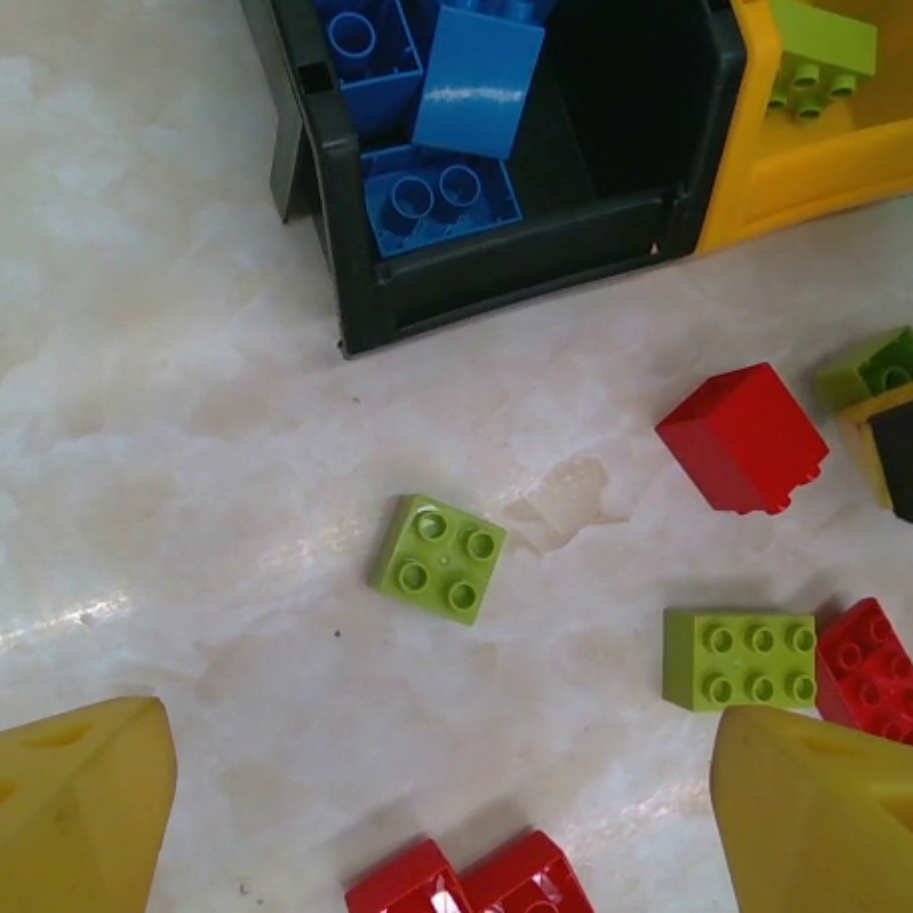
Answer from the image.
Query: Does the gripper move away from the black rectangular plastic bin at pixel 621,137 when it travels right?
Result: nope
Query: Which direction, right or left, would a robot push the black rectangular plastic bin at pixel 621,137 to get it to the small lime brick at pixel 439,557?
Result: left
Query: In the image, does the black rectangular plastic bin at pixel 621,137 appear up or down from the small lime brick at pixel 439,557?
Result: up
